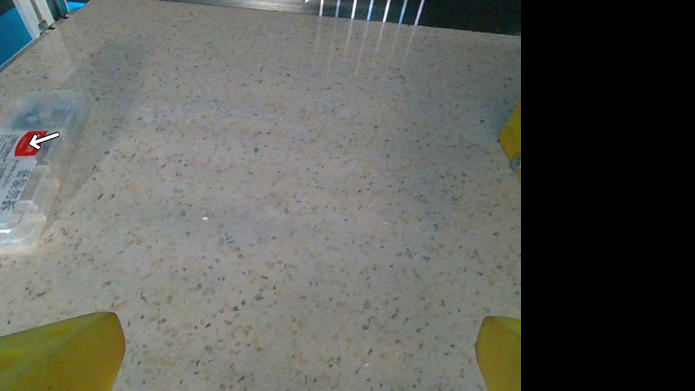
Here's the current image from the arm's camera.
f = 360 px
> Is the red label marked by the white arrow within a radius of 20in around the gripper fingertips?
yes
